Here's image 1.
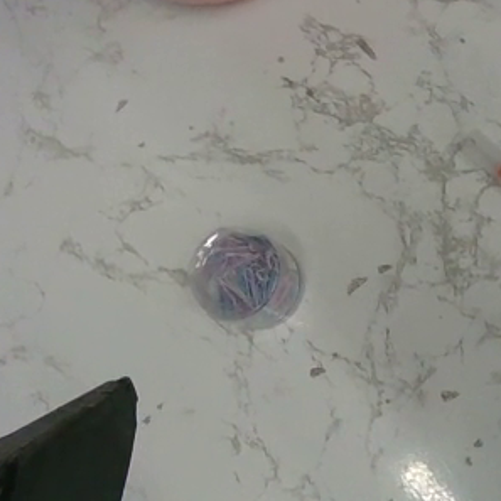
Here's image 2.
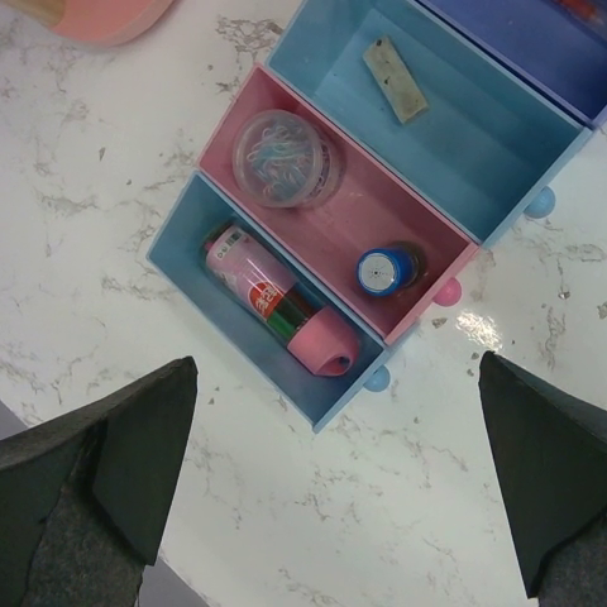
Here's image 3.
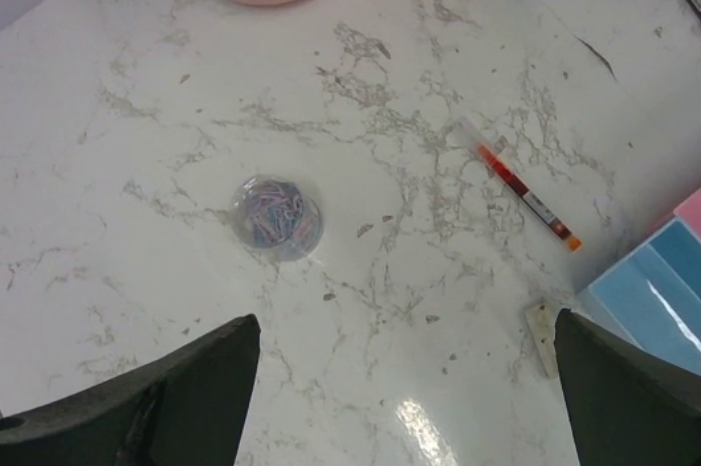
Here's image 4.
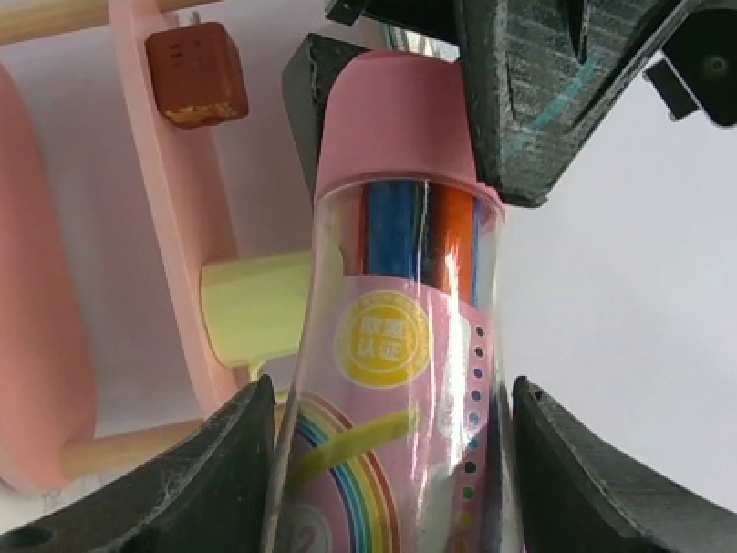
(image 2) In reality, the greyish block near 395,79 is 20 millimetres wide.
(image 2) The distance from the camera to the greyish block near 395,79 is 317 millimetres.
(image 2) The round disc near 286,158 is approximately 69 millimetres in width.
